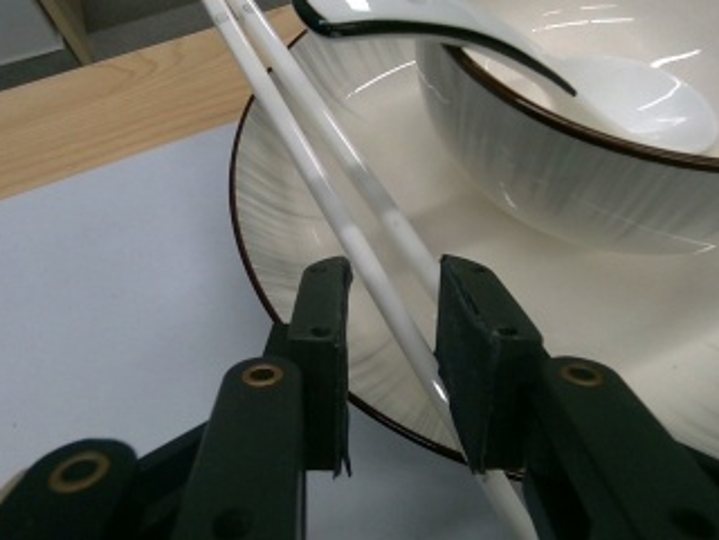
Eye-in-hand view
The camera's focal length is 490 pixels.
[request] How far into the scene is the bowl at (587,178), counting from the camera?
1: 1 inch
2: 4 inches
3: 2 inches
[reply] 2
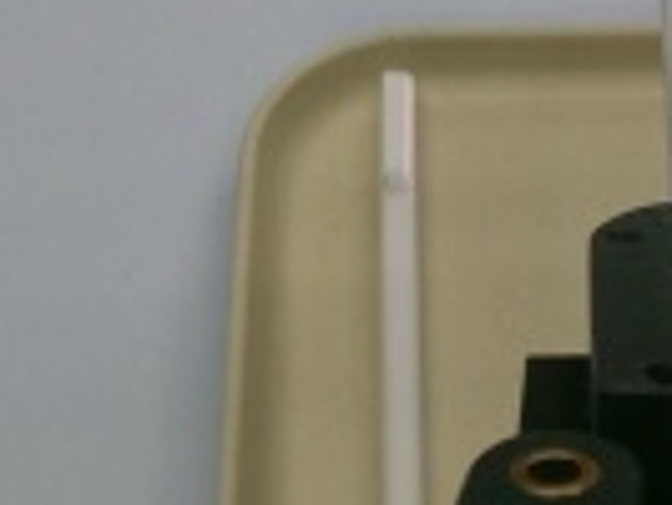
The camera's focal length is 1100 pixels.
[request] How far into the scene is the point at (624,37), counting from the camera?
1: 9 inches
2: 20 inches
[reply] 1
